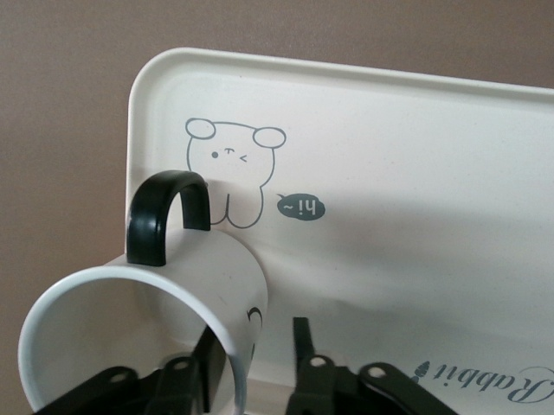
> Give me the range from the camera to the cup @ (142, 333). Use cm.
~20.3 cm
> What's the camera's distance to point (115, 232)? Use cm.
~21.6 cm
> I'm trying to tell which is farther from the camera, point (242, 92) or point (289, 378).
point (289, 378)
> In the actual world, point (65, 114) is how far from the cup @ (142, 333)? Use cm.
~14.3 cm
